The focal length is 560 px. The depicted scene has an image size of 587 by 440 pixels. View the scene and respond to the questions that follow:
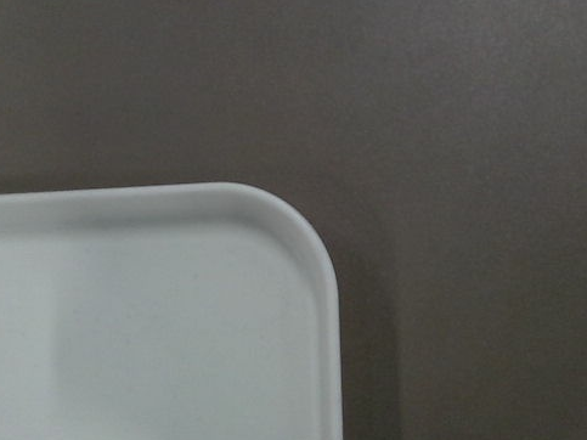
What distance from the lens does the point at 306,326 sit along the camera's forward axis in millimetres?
165

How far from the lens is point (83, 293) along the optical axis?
6.93 inches

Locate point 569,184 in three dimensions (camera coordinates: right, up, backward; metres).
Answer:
(0.081, 0.011, -0.165)

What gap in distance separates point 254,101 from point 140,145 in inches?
1.57

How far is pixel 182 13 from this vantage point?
186 mm

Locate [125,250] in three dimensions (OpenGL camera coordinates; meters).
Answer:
(-0.052, -0.010, -0.175)

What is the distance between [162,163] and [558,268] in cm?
12.5

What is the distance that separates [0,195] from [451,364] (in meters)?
0.155

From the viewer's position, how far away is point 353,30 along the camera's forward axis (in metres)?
0.177

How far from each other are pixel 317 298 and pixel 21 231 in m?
0.097

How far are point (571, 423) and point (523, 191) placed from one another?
0.068 m

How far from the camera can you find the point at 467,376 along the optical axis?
0.164 metres

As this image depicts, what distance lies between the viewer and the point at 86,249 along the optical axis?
0.177m

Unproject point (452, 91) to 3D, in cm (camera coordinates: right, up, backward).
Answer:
(4.9, 3.9, -17.2)

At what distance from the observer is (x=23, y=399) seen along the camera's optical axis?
174mm

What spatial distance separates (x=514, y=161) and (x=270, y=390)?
99 millimetres

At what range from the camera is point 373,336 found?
16.8 cm

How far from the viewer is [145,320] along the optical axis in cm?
17.2
